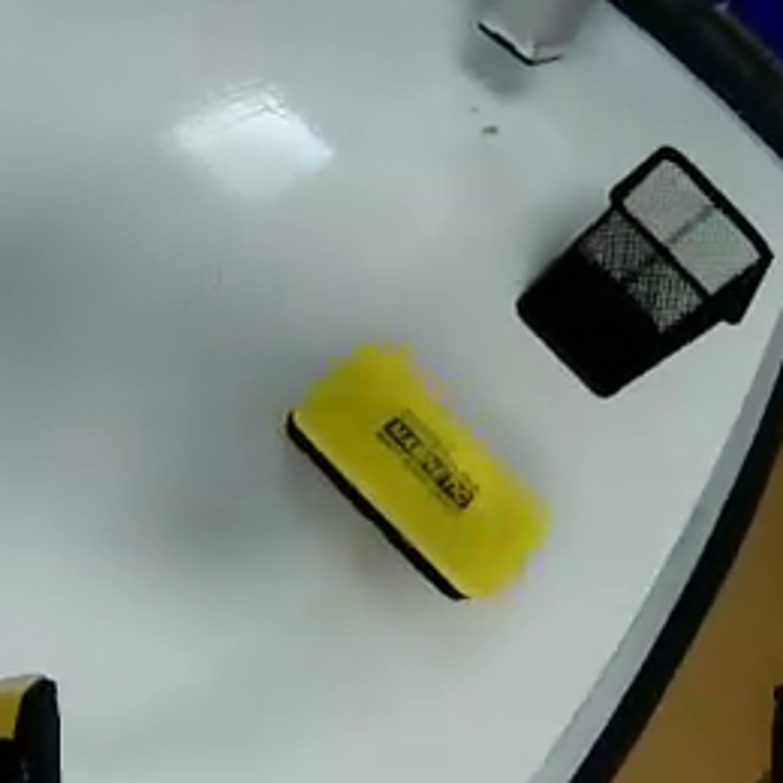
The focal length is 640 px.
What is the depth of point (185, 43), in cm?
32.6
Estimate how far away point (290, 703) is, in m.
0.223
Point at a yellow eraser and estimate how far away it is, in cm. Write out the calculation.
Location: (377, 432)
Endpoints: (328, 372), (513, 574)
Span in pixels = sqrt((513 - 328)**2 + (574 - 372)**2) = 274 px
Physical span ~ 11.1 cm
Depth = focal length * physical span / span in pixels = 640 * 11.1 / 274 = 25.9 cm
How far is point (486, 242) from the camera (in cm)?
34.0
